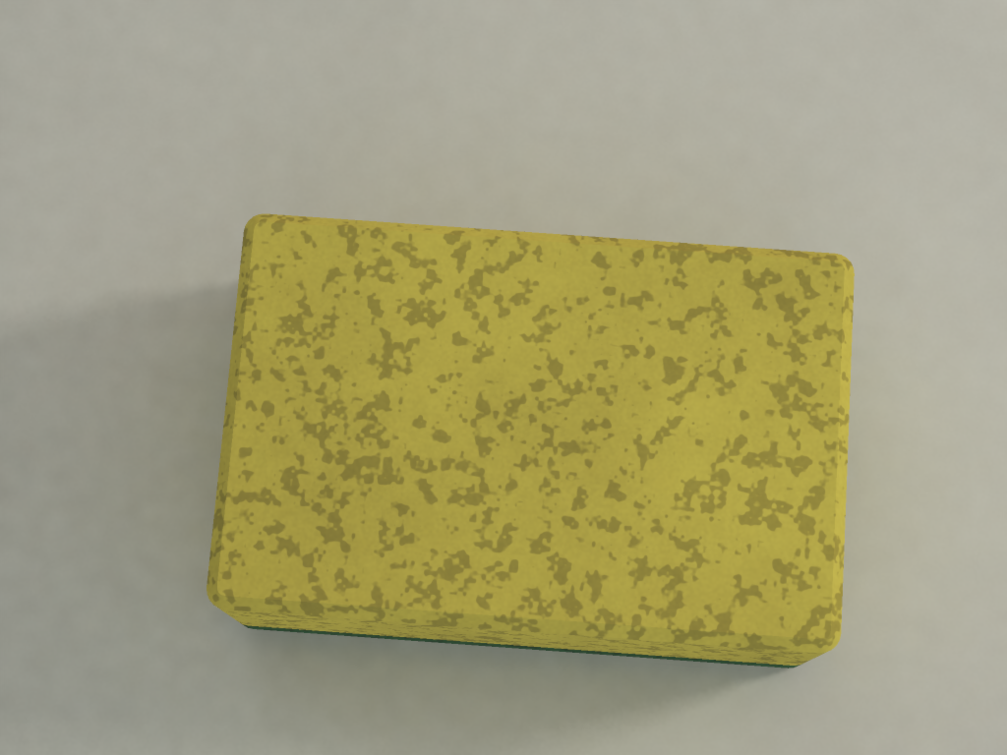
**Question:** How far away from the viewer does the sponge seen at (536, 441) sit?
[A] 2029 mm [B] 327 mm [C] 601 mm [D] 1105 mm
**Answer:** B

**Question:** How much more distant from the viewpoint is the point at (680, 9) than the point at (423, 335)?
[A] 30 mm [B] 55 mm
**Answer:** B

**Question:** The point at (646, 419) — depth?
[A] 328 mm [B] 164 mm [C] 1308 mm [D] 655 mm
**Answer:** A

